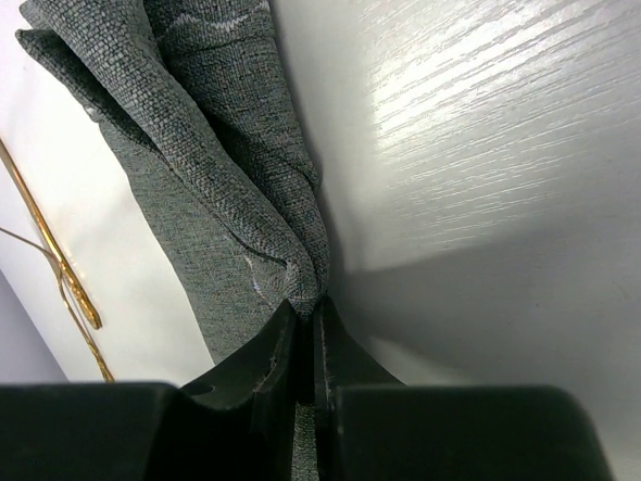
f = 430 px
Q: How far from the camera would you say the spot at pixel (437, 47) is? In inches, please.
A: Somewhere near 3.7 inches.
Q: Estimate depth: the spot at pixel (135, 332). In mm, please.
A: Close to 316 millimetres.
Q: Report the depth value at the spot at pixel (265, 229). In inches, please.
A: The depth is 5.0 inches.
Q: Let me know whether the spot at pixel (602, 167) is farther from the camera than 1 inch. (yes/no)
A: Yes.
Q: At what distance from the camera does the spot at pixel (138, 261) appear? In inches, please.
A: It's about 9.9 inches away.
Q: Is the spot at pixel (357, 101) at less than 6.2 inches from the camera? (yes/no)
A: Yes.
